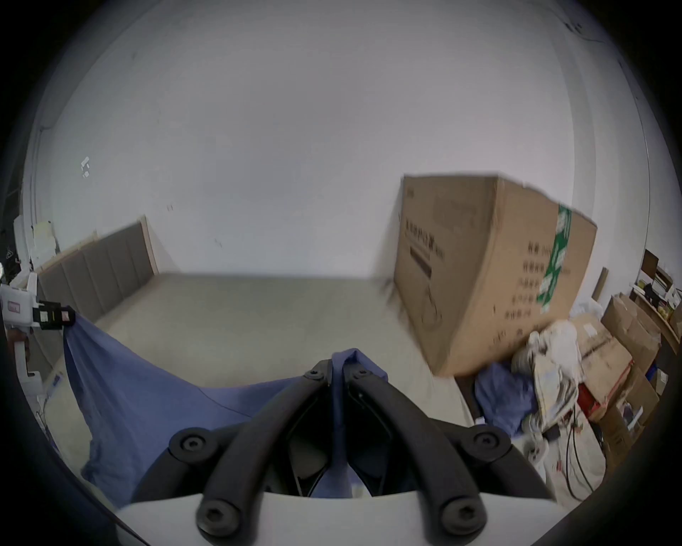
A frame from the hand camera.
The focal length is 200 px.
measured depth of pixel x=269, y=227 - 91.8 cm
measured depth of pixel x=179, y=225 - 89.7 cm
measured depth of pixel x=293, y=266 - 100.5 cm
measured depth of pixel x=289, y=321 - 67.1 cm
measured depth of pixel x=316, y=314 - 71.8 cm
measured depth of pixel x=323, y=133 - 73.6 cm
